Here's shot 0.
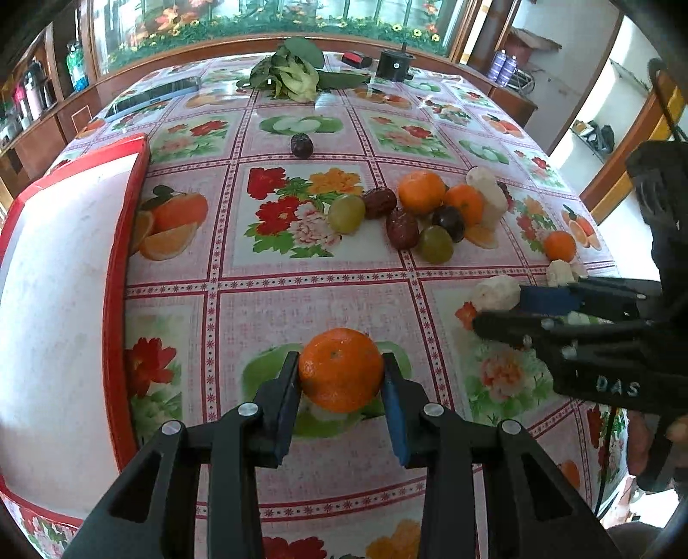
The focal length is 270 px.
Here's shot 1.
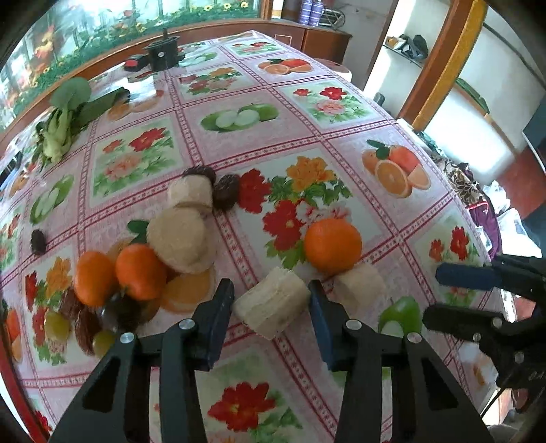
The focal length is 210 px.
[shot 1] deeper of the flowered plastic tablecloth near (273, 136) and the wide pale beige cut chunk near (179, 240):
flowered plastic tablecloth
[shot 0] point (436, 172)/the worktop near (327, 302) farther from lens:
point (436, 172)
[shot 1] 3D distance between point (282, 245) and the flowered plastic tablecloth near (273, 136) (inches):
4.4
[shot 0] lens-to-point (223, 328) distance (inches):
5.1
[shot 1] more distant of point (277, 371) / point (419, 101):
point (419, 101)
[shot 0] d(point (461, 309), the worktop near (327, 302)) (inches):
3.4
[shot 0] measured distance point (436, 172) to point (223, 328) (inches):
9.0
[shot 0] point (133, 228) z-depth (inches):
5.9
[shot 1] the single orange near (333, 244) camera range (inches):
4.6
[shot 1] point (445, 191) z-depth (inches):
7.1
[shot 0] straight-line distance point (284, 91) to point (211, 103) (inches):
3.8
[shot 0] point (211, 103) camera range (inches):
9.8
